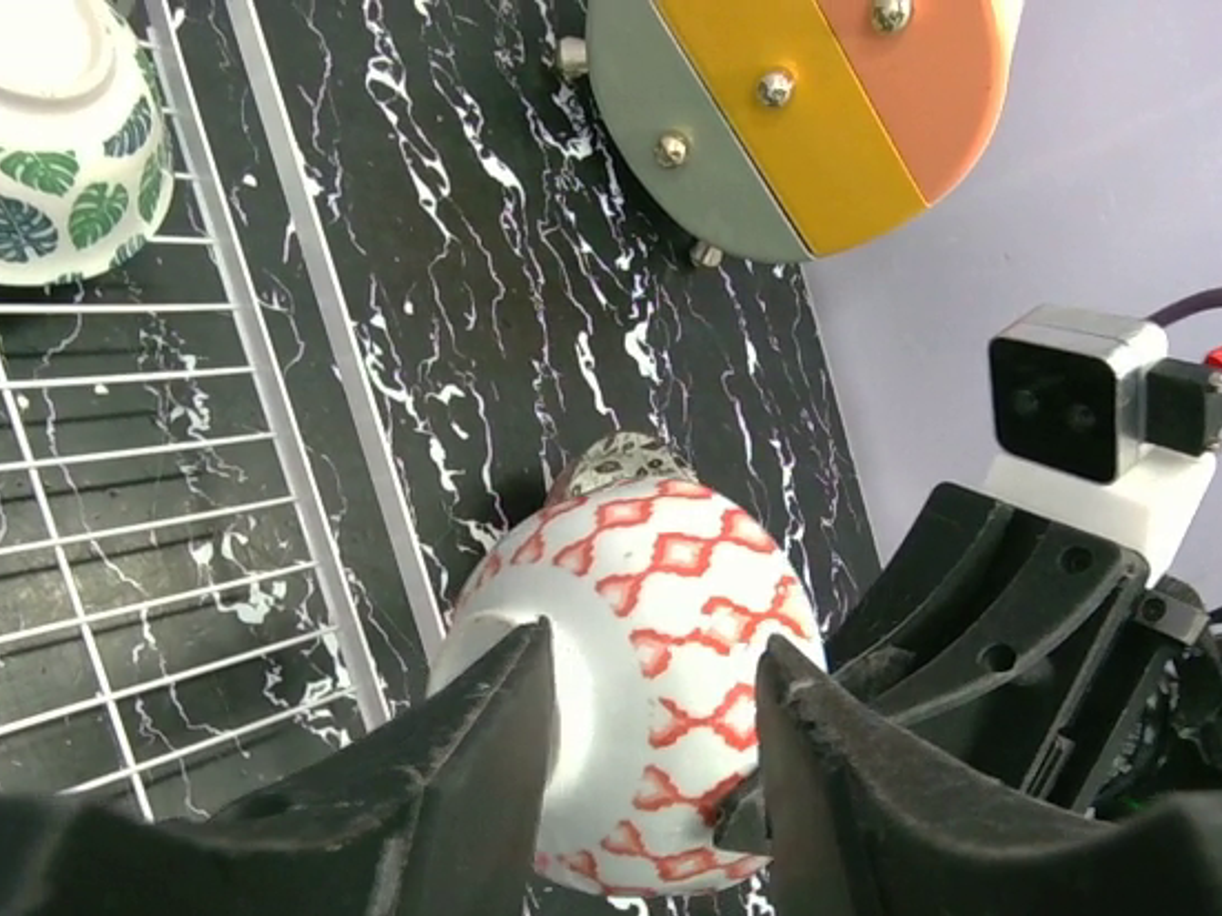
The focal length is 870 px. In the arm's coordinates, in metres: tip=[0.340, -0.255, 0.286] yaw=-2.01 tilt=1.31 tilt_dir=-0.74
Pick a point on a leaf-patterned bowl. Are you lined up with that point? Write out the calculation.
Leaf-patterned bowl: at (67, 131)
Spot straight below the gripper: (126, 732)
Gap right in the picture ≈ -0.074 m
Gap up in the picture ≈ 0.167 m
Picture right, in the arm's axes = (cos(yaw), sin(yaw)) = (cos(-2.01), sin(-2.01)) = (-0.425, -0.905)
Picture up, in the arm's axes = (-sin(yaw), cos(yaw)) = (0.905, -0.425)
Move = gap right · picture right + gap up · picture up = -0.074 · (-0.425, -0.905) + 0.167 · (0.905, -0.425) = (0.183, -0.004) m
Target = tip + move = (0.340, -0.255) + (0.183, -0.004) = (0.523, -0.259) m
Distance to move = √(0.183² + (-0.004)²) = 0.183 m
Lined up (within 0.02 m)? 0.183 ≥ 0.02, so no
